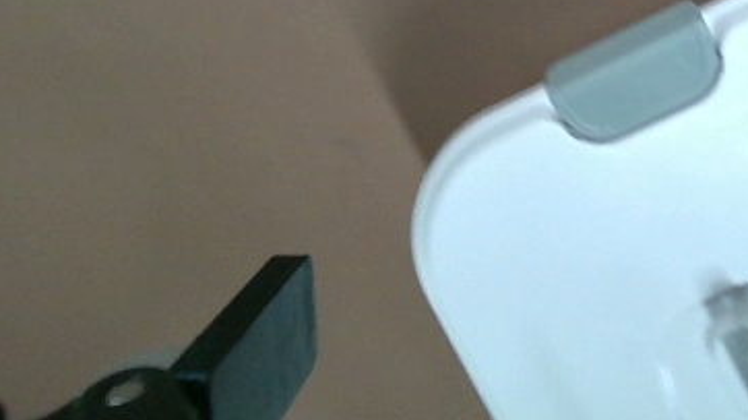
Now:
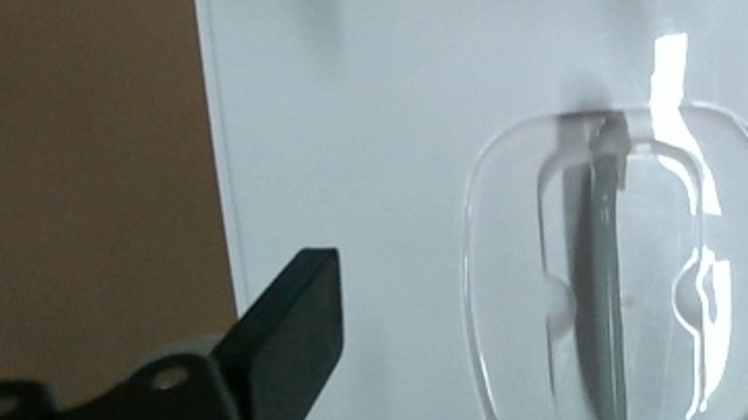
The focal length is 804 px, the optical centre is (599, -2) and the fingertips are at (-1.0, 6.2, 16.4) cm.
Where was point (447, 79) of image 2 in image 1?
[616, 306]
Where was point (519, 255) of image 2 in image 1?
[717, 404]
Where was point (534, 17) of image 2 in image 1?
[656, 244]
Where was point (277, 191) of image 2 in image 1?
out of view
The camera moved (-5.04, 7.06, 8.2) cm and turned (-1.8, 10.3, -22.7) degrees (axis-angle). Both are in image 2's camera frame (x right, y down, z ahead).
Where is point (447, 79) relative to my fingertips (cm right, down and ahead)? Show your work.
Match in image 1: (616, 306)
Lens distortion: small
With the camera's turn undone = (616, 306) rotated by (1.8, -10.3, 22.7) degrees = (357, 239)
Disparity in y = 239 − 79 = 160 px
Pixels from centre = 239 − (-2) = 241 px
Depth = (focal length × move down − pixels from centre × move ahead) / disparity = (804 × 7.06 − 241 × 8.2) / 160 = (5676.24 − 1976.2) / 160 = 3700.04 / 160 = 23.1 cm
Right of the camera = (x − centre x) × depth / focal length = (447 − 599) × 23.1 / 804 = -4.4 cm
Down from the camera = (y − centre y) × depth / focal length = (79 − (-2)) × 23.1 / 804 = 2.3 cm
Offset = (right, down, depth) − fingertips = (-4.4, 2.3, 23.1) − (-1.0, 6.2, 16.4) = (-3.4, -3.9, 6.7) cm
Between the fingers? no
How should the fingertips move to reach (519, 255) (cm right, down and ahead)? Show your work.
Match in image 1: (717, 404)
Lens distortion: small
With the camera's turn undone = (717, 404) rotated by (1.8, -10.3, 22.7) degrees = (415, 362)
Disparity in y = 362 − 255 = 107 px
Pixels from centre = 362 − (-2) = 364 px
Depth = (focal length × move down − pixels from centre × move ahead) / disparity = (804 × 7.06 − 364 × 8.2) / 107 = (5676.24 − 2984.8) / 107 = 2691.44 / 107 = 25.2 cm
Right of the camera = (x − centre x) × depth / focal length = (519 − 599) × 25.2 / 804 = -2.5 cm
Down from the camera = (y − centre y) × depth / focal length = (255 − (-2)) × 25.2 / 804 = 8.1 cm
Offset = (right, down, depth) − fingertips = (-2.5, 8.1, 25.2) − (-1.0, 6.2, 16.4) = (-1.5, 1.9, 8.8) cm
Between the fingers? no
